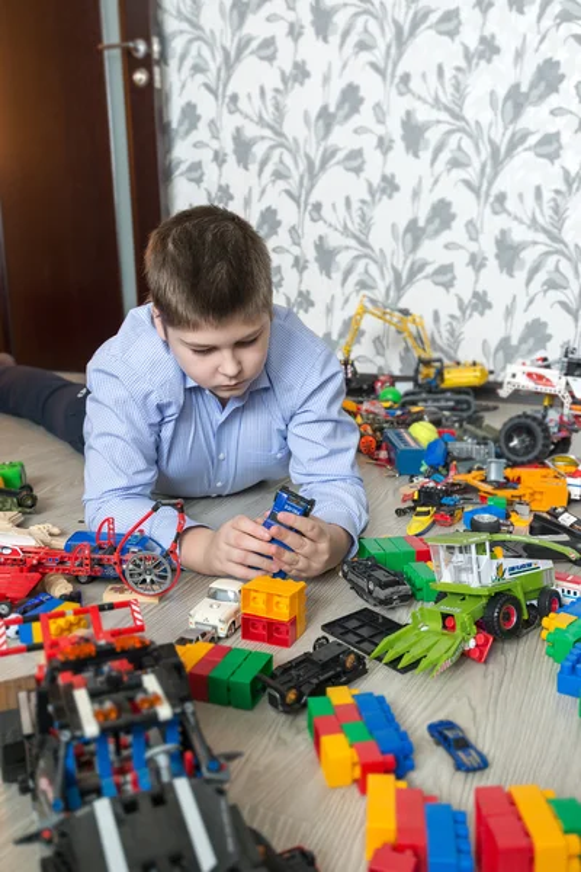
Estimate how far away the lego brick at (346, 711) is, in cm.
78.8
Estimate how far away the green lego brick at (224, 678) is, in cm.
86.1
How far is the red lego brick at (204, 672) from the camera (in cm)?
86.2
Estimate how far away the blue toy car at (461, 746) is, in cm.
78.6
